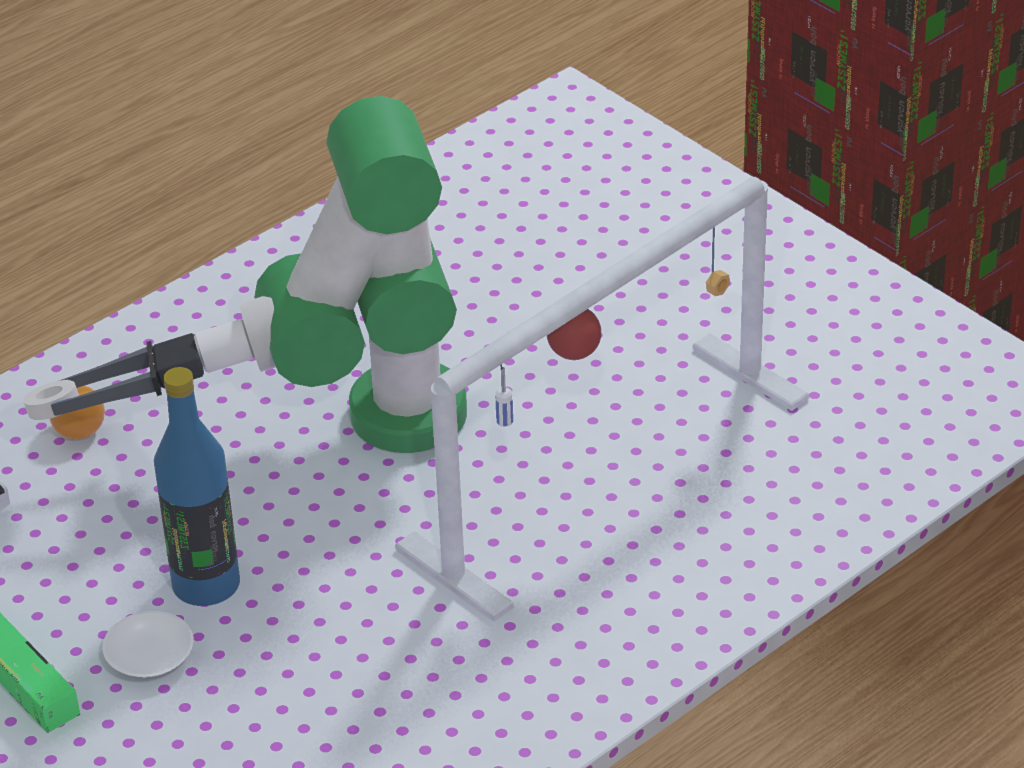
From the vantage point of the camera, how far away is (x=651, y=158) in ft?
12.47

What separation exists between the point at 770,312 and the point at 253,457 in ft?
2.18

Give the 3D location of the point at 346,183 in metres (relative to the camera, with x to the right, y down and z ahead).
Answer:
(-0.178, -0.216, 3.137)

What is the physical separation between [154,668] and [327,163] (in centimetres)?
233.7

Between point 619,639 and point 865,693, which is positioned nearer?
point 619,639

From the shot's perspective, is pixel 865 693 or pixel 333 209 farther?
pixel 865 693

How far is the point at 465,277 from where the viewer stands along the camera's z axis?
362.3cm

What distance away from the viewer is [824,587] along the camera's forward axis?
10.484 ft

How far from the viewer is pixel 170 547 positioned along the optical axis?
3160 mm

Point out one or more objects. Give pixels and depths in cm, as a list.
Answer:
- ball (576,337): 313.1 cm

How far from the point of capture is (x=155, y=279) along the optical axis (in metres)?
5.11

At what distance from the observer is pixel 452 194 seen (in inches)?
147.75

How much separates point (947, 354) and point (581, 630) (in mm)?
633

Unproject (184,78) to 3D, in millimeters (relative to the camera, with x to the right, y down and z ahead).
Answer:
(-627, -585, 5570)

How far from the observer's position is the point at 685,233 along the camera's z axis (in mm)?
3209

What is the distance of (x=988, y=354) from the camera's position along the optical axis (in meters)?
3.48

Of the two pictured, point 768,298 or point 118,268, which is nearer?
point 768,298

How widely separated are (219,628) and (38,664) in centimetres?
20.5
